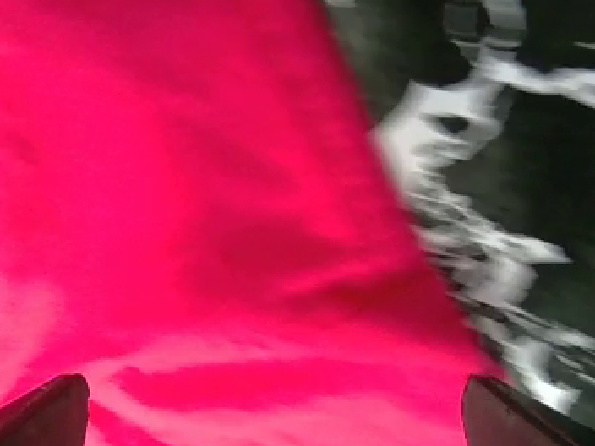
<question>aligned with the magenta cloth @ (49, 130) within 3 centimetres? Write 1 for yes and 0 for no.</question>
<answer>0</answer>
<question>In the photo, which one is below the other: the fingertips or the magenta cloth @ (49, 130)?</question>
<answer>In the photo, the fingertips are below the magenta cloth @ (49, 130).</answer>
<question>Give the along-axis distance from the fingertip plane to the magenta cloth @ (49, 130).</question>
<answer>29 millimetres or so.</answer>
